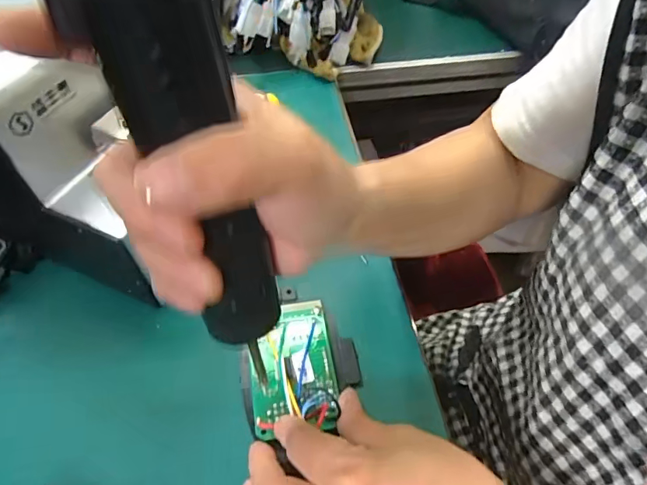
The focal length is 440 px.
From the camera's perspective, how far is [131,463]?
24.1cm

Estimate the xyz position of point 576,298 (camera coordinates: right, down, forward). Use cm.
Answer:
(13.3, 2.9, 23.2)

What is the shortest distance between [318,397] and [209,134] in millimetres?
173

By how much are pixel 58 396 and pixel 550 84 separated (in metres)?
0.33

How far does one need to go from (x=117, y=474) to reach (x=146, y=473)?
15 mm

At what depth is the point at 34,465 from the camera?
23.9 cm

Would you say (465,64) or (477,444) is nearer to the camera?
(477,444)

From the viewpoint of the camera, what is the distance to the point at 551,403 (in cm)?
25.0

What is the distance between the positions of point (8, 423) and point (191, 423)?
0.10m

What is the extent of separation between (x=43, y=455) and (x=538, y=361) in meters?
0.29

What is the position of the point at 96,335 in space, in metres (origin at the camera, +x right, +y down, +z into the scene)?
(-0.148, 0.061, 0.289)

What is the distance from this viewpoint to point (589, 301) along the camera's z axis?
22.3cm

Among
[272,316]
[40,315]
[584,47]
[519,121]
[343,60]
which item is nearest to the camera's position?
[272,316]

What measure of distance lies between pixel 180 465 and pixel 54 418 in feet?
0.27

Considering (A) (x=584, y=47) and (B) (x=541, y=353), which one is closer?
(A) (x=584, y=47)

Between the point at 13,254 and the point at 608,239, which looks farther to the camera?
the point at 13,254

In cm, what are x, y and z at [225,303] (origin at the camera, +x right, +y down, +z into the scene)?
(-4.3, 2.7, 19.5)

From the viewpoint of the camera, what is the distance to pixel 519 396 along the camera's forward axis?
0.29 metres

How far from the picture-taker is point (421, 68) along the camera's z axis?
48.6 cm

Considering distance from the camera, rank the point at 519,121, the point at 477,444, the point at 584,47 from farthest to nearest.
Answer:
the point at 477,444, the point at 519,121, the point at 584,47

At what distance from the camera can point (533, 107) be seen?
0.25 m

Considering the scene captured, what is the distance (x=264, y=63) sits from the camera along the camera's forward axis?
1.547 feet

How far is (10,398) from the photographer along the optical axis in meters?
0.26
